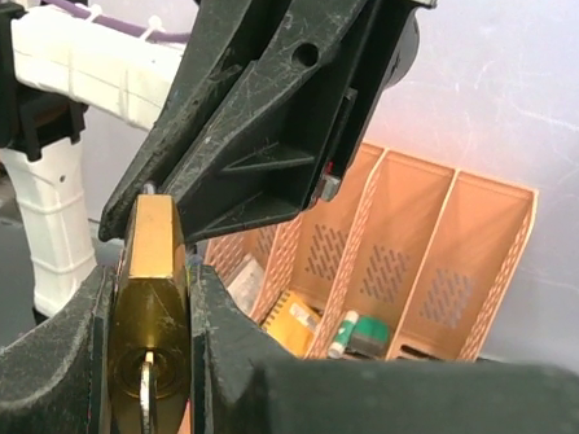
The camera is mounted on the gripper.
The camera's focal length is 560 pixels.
What's the range from the camera to pixel (311, 114)?
Answer: approx. 20.4 centimeters
Estimate how far pixel (311, 114) lies from pixel (566, 323) in the physical scene.
Answer: approx. 73.5 centimeters
I want to know how far pixel (90, 378) is from the camera.
Answer: approx. 8.2 centimeters
Pixel (478, 194) further away than pixel (325, 150)?
Answer: yep
depth from camera for pixel (566, 323)
Answer: approx. 82.2 centimeters
What is the depth value of pixel (213, 44)?
Answer: approx. 18.3 centimeters
